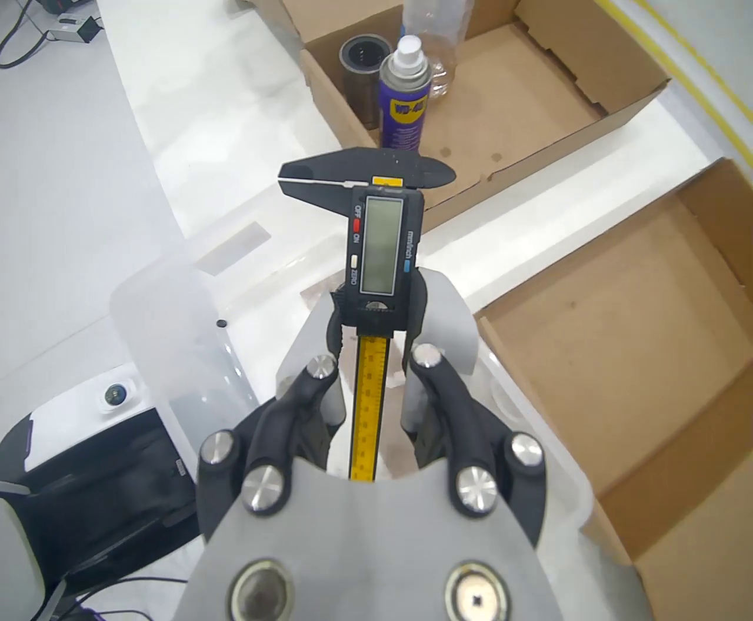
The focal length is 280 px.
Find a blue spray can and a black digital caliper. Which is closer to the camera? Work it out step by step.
Blue spray can: at (403, 100), depth ≈ 22.8 cm
Black digital caliper: at (382, 247), depth ≈ 12.2 cm
Compare the depths: 12.2 < 22.8
Closer to the camera: black digital caliper
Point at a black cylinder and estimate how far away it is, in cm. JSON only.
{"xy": [362, 71], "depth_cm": 24.9}
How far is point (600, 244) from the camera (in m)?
0.289
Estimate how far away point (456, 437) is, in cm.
6.8
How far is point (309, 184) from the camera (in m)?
0.133
